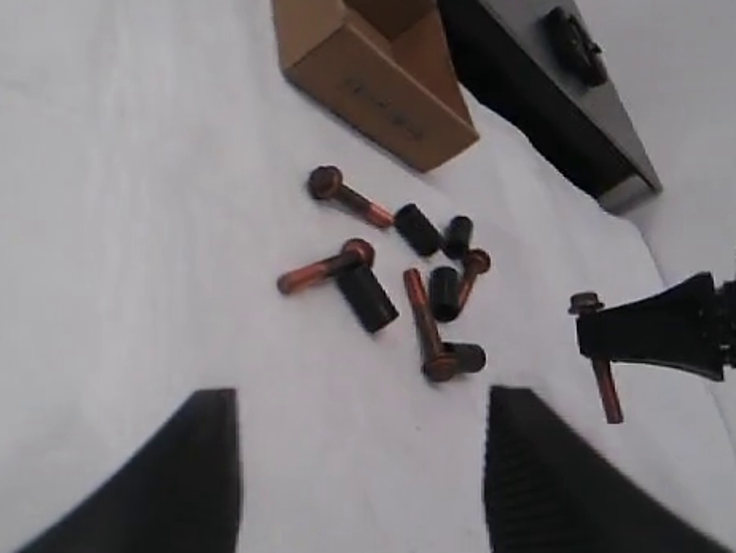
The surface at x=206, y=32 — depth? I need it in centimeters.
42.8 centimeters

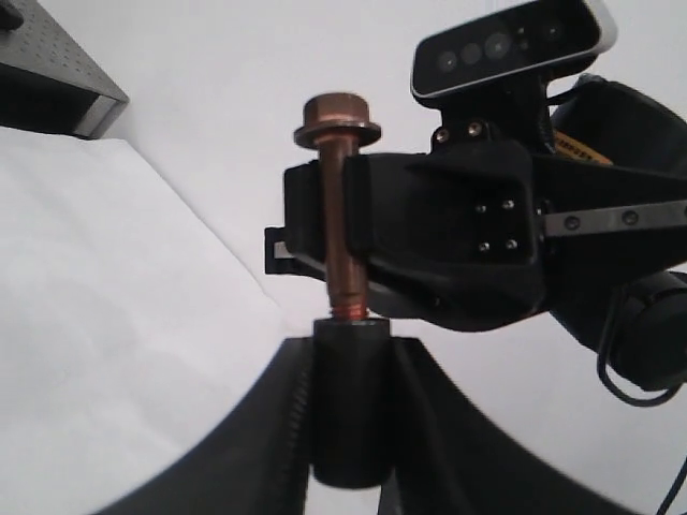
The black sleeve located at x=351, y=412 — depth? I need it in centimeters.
10.1 centimeters

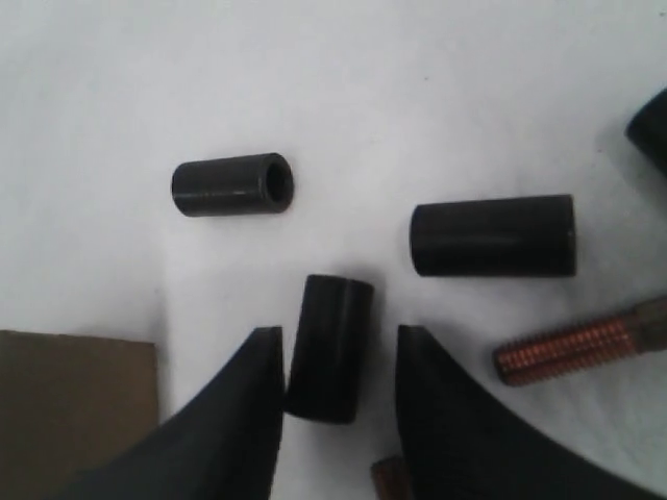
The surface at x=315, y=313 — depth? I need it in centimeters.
12.9 centimeters

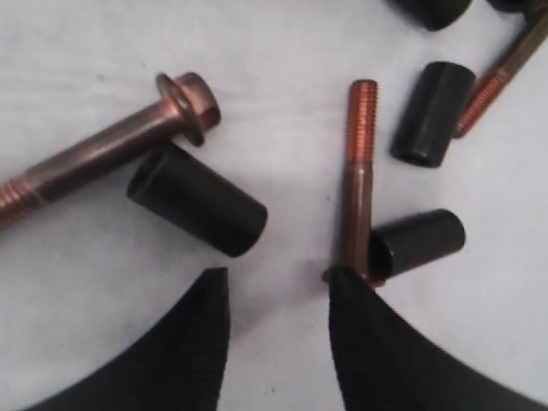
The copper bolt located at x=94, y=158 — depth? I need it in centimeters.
10.5 centimeters

